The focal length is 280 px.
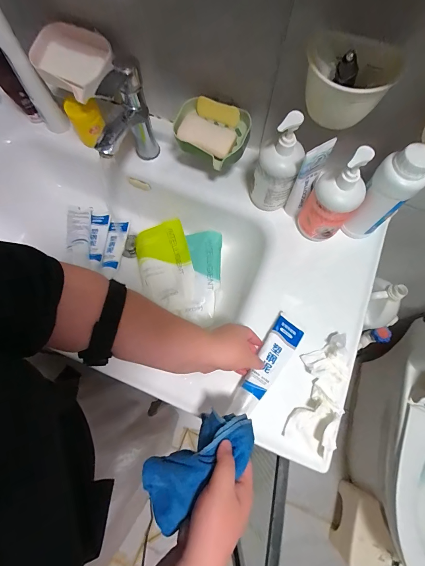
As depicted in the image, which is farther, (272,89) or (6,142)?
(6,142)

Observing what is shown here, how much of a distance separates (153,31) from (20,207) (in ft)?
1.594

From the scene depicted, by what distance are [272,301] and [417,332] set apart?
1.801 feet

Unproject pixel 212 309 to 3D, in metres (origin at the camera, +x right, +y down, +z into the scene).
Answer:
(0.000, 0.056, 0.587)

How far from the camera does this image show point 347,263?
542 millimetres

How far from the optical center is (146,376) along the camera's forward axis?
455 millimetres

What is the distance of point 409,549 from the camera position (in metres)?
0.727

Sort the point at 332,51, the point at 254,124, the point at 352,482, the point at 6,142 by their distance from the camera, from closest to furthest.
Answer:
the point at 332,51
the point at 254,124
the point at 6,142
the point at 352,482

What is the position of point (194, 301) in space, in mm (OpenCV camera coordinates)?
(-37, 38, 596)

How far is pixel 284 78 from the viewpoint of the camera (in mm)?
438

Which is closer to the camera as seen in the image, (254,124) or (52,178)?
(254,124)

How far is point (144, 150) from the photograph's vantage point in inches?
22.57

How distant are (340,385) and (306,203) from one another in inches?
12.27

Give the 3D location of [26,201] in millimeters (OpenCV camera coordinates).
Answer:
(-450, -198, 681)

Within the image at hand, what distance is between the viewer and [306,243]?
22.65 inches

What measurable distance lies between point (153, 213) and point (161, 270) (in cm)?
13.8

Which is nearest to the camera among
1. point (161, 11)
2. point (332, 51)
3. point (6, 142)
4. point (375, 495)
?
point (332, 51)

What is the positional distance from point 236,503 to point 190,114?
572mm

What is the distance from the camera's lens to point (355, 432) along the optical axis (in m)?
1.040

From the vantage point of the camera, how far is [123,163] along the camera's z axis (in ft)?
1.983

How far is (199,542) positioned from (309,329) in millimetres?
400

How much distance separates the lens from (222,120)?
0.522m

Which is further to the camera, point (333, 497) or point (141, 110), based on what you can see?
point (333, 497)
